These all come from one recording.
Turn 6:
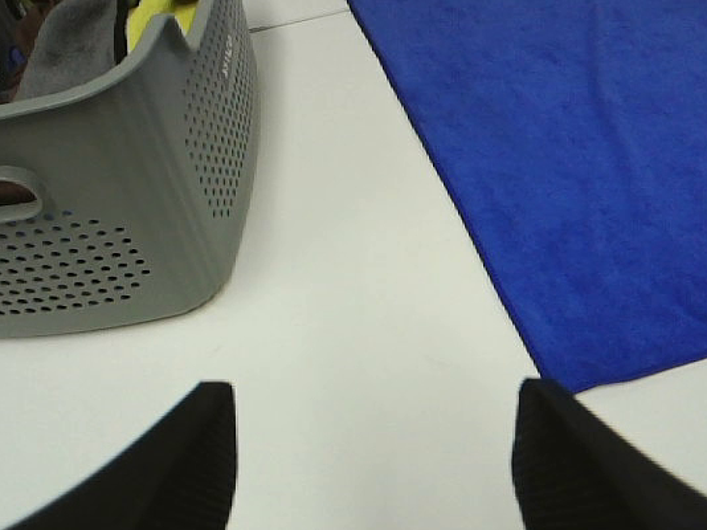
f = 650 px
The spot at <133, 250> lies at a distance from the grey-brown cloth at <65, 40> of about 20.3 cm.
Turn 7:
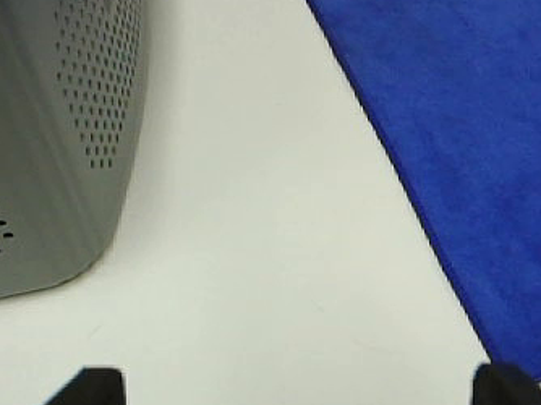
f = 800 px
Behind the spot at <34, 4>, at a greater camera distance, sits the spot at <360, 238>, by 10.1 cm.
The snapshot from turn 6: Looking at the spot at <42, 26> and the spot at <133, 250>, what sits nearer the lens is the spot at <133, 250>.
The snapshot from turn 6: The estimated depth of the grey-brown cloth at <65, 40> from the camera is 49.3 cm.
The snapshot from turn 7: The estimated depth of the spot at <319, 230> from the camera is 46.8 cm.
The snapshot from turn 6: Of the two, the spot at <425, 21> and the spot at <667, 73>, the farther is the spot at <425, 21>.
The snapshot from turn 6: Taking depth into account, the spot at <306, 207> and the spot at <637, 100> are 29.7 cm apart.
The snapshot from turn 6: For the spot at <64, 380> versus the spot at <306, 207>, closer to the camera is the spot at <64, 380>.
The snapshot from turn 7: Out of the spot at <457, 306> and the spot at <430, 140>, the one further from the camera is the spot at <430, 140>.
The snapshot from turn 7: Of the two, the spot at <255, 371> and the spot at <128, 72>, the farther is the spot at <128, 72>.
